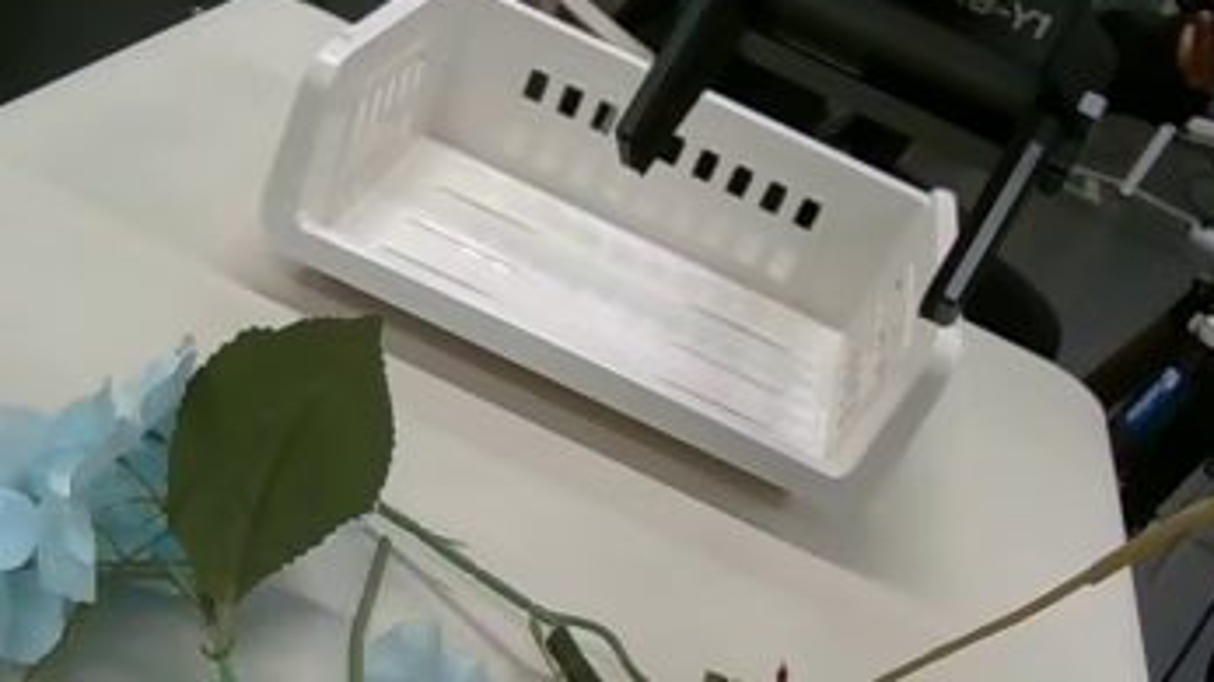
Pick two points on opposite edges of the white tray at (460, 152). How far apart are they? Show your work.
Actual span ≈ 36.0 cm
Edges: (310, 80), (942, 381)
Span in pixels = √((942 - 310)² + (381 - 80)²) = 700 px
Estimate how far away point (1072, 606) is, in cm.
78.4
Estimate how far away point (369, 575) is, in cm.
59.2
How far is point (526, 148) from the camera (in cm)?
92.8
